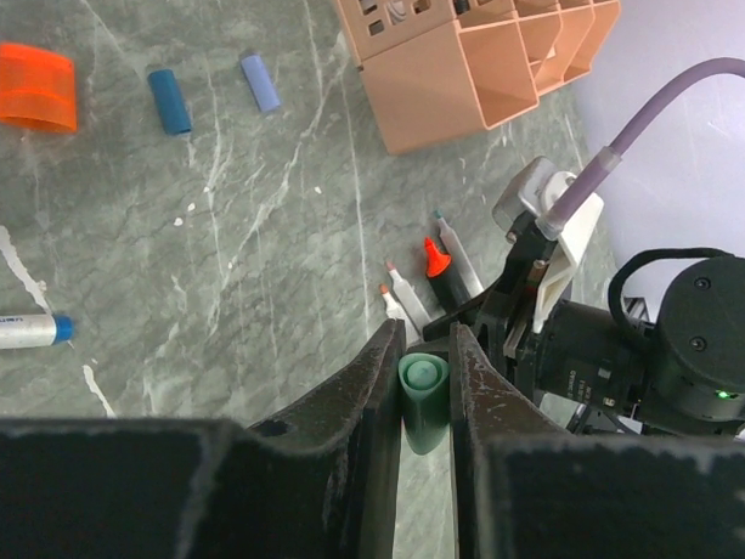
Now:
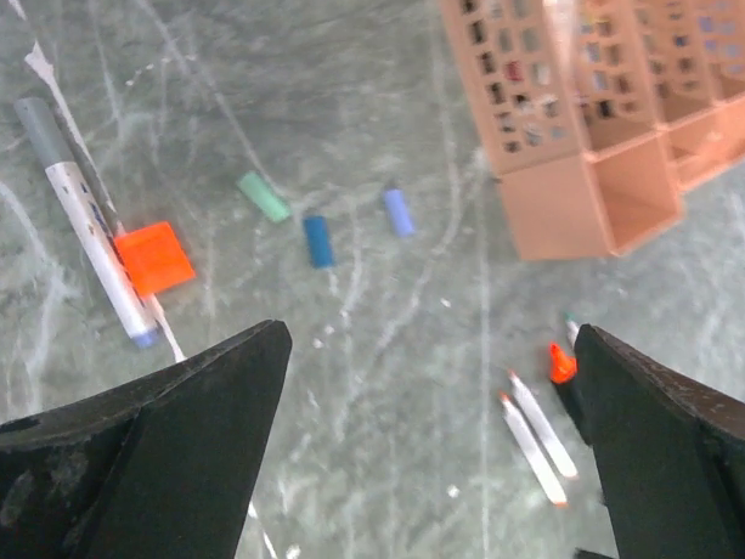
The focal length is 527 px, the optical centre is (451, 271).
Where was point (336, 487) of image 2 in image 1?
[213, 386]
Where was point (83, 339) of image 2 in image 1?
out of view
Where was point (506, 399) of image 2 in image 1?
[385, 291]
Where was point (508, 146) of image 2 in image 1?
[371, 28]
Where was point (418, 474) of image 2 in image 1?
[303, 370]
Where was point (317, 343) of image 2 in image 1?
[178, 220]
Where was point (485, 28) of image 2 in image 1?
out of view
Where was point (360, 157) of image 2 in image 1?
[211, 16]
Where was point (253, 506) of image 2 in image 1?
[112, 408]
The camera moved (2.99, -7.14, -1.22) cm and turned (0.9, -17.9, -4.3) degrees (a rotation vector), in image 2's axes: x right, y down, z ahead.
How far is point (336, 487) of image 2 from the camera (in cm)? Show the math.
In image 1: (213, 386)
Lens distortion: small
With the camera's turn undone = (213, 386) rotated by (-0.9, 17.9, 4.3) degrees = (384, 374)
Shift in y = 374 - 487 = -113 px
Pixels from centre = 374 - 271 = 103 px
Depth = (focal length · move down - pixels from centre · move ahead) / shift = (527 · (-7.14) - 103 · (-1.22)) / (-113) = (-3762.78 - (-125.66)) / (-113) = -3637.12 / (-113) = 32.2 cm
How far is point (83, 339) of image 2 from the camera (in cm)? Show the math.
In image 1: out of view, so can't triangulate
Depth ≈ 24.8 cm
